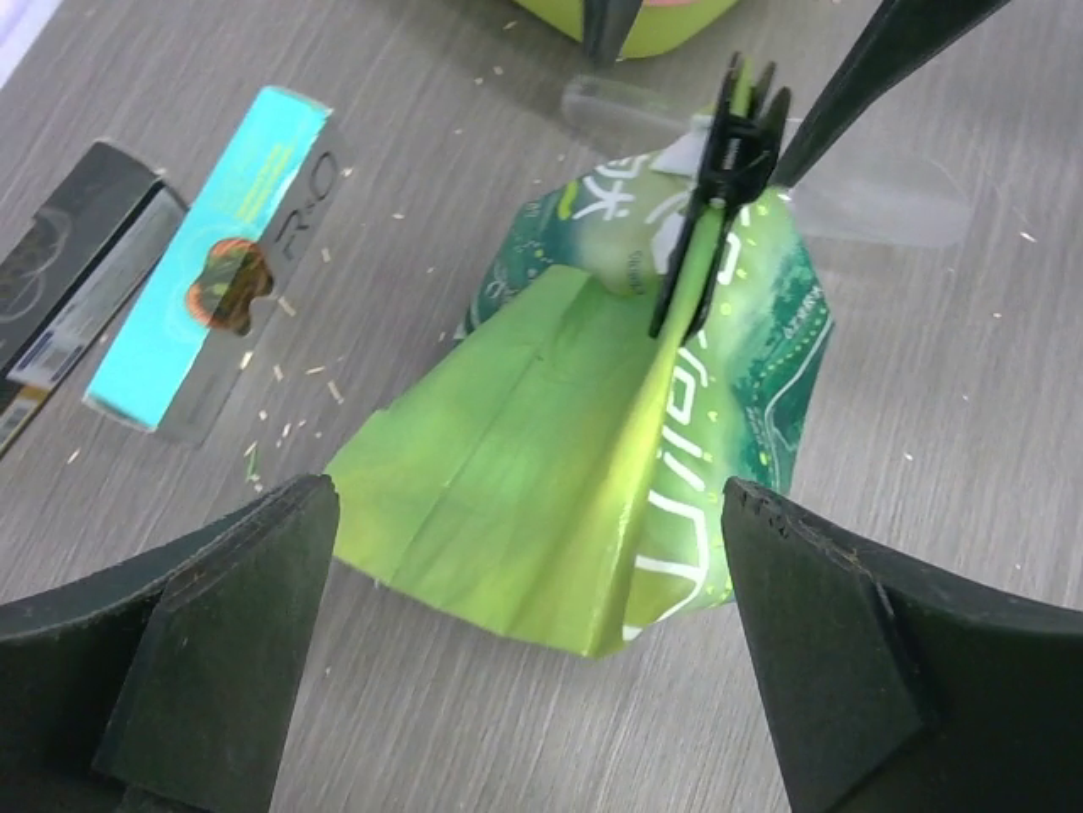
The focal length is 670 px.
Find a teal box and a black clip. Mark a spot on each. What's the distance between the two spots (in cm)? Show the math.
Teal box: at (212, 280), depth ≈ 32.4 cm
Black clip: at (726, 161), depth ≈ 18.7 cm
Gap across the image ≈ 21.5 cm
Depth gap = 32.4 - 18.7 = 13.7 cm
Straight-line distance = √(gap across the image² + depth gap²) = √(21.5² + 13.7²) = 25.5 cm
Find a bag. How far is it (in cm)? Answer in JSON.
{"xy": [559, 459], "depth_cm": 19.3}
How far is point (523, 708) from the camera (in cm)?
32.8
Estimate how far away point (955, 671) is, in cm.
6.7
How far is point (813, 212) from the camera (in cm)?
38.6
